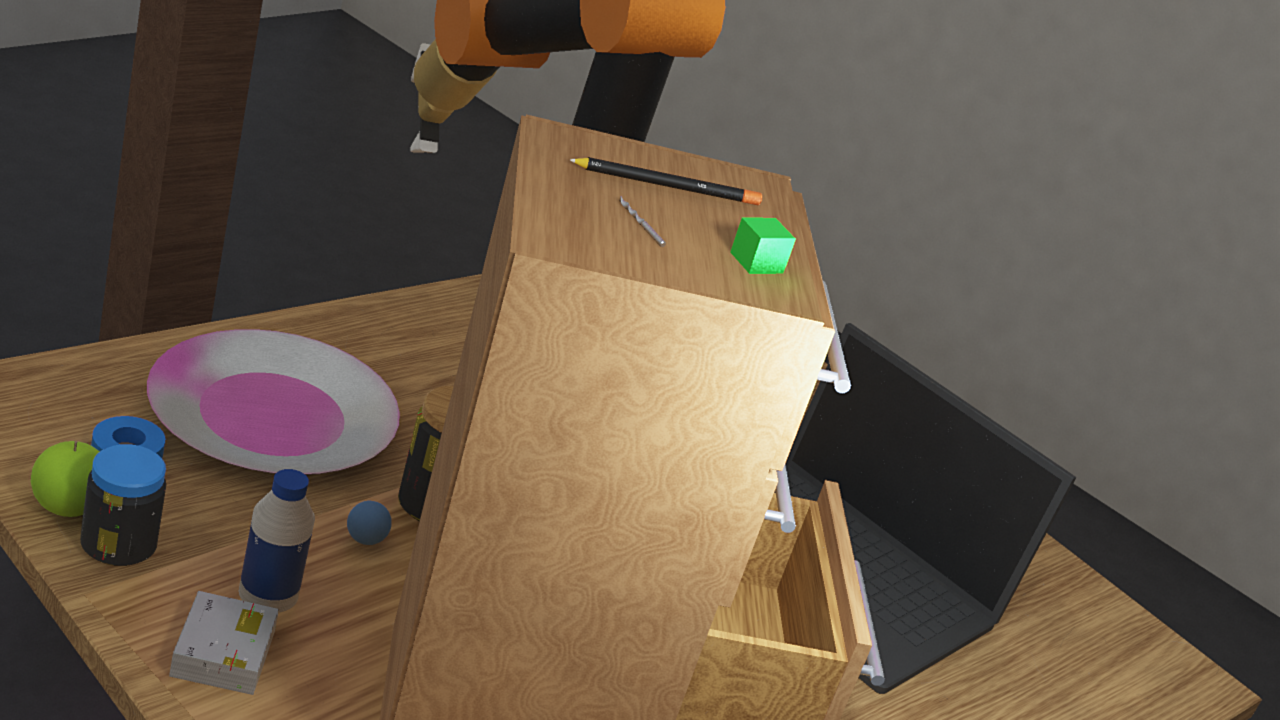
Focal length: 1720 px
Give the depth of the plate @ (273,401) relative to the camera.
Roughly 1.82 m from the viewpoint.
hey which is further back, the ball @ (369,522) or the spot at (823,405)
It's the spot at (823,405).
Find the difference in distance from the camera, the spot at (228,223) versus the bottle @ (278,543).
Roughly 2.49 m.
I want to know how far the spot at (586,3) is from the camera.
1.54 m.
